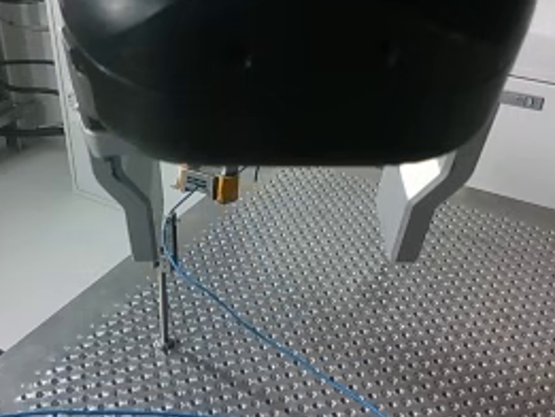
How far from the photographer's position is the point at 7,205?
2.13 m

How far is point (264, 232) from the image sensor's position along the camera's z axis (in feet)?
2.82

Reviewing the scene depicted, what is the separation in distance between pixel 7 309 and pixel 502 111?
1325 mm

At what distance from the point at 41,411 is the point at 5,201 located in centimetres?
172.7

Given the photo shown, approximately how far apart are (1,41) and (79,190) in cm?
60.4

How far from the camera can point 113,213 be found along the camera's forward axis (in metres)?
2.12

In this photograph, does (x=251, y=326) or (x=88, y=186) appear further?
(x=88, y=186)

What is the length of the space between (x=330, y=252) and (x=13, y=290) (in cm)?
124.6

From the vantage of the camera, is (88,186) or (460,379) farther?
(88,186)

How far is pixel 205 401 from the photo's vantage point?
611mm

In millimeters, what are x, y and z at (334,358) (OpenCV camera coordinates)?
(58, 154, 672)

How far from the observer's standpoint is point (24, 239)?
1970mm

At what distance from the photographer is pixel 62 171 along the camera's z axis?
2337mm

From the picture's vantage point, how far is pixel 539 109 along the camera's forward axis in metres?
1.34

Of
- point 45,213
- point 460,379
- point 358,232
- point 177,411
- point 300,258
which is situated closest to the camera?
point 177,411

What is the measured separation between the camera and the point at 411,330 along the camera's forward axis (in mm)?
719

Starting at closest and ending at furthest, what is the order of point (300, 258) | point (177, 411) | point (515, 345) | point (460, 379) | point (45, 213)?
point (177, 411)
point (460, 379)
point (515, 345)
point (300, 258)
point (45, 213)

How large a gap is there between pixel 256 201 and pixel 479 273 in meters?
0.31

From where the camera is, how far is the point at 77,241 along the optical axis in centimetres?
197.2

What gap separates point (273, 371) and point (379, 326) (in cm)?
13.8

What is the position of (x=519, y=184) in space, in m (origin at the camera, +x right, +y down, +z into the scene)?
(0.511, -0.052, 1.425)

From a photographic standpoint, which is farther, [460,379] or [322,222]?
[322,222]

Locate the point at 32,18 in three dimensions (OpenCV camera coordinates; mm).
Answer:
(-840, -655, 2165)
